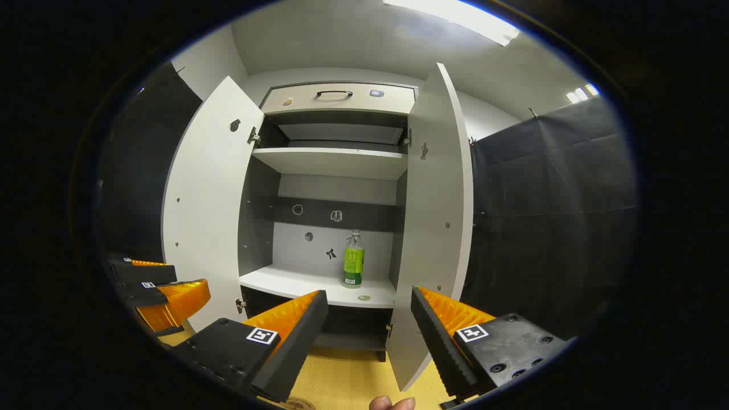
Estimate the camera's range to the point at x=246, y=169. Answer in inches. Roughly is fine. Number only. 17
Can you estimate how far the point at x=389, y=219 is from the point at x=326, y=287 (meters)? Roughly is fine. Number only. 0.41
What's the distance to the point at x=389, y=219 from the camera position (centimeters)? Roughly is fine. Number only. 77
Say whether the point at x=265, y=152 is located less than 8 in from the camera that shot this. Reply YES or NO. NO
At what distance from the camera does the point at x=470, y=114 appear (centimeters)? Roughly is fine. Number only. 193
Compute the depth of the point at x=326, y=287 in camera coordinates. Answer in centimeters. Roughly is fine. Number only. 55
